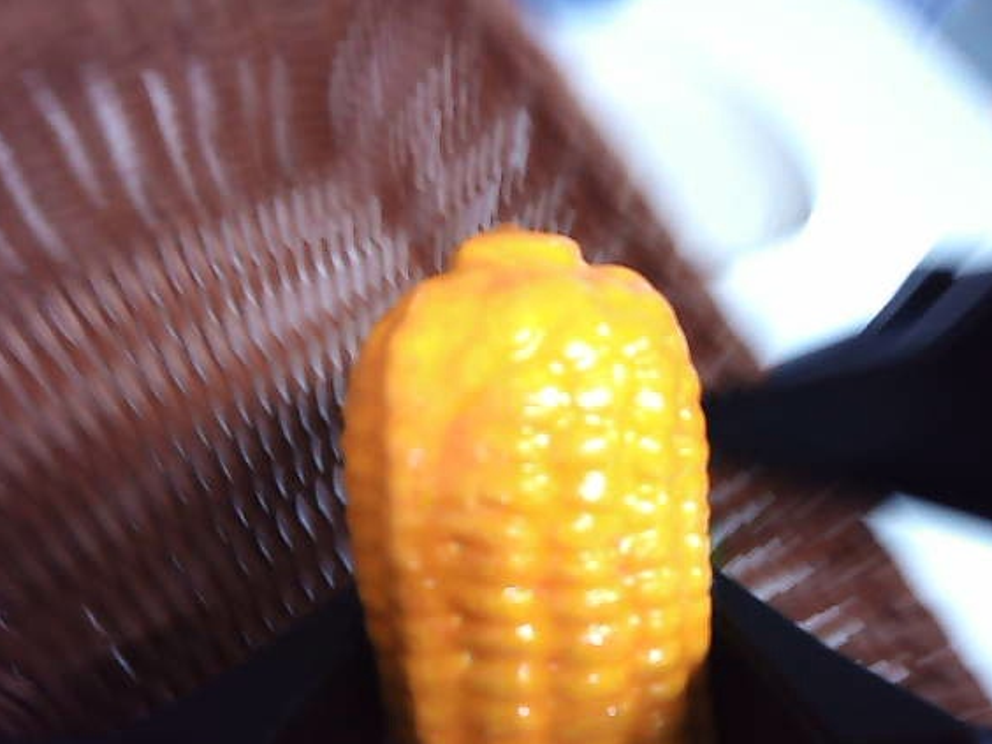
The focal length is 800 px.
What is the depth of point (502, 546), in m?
0.111
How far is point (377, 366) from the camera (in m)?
0.118
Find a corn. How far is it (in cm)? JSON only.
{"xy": [530, 546], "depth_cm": 11.2}
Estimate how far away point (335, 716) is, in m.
0.115
